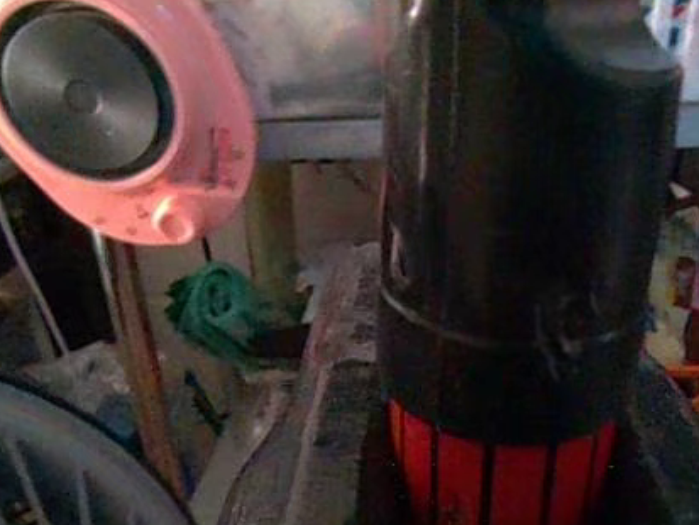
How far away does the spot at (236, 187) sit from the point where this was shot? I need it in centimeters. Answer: 39.7 centimeters
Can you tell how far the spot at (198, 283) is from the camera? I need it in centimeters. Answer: 54.1 centimeters
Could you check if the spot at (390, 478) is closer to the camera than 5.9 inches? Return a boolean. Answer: true
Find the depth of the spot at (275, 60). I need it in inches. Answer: 16.0 inches
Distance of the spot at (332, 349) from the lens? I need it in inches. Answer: 2.8 inches
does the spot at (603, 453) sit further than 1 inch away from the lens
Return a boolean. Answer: true
